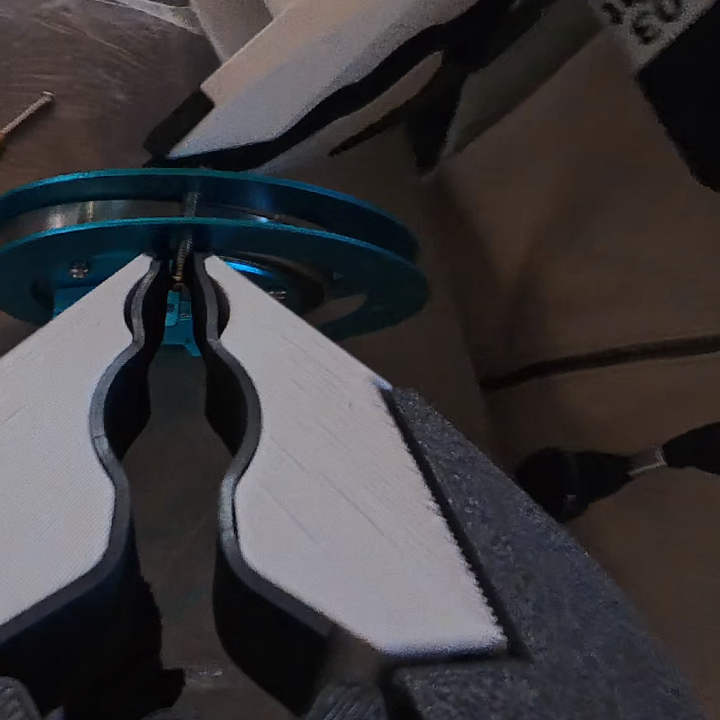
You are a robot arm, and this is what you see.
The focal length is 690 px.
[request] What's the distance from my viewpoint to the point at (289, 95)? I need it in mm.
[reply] Maybe 141 millimetres.
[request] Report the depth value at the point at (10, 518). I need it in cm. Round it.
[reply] Depth: 7 centimetres.
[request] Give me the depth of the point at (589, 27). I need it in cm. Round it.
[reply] Roughly 30 centimetres from the viewpoint.
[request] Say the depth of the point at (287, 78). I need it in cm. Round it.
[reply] Looks like 14 centimetres.
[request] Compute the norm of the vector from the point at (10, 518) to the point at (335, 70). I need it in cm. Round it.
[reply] 11 centimetres
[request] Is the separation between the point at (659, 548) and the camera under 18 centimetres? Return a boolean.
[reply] False
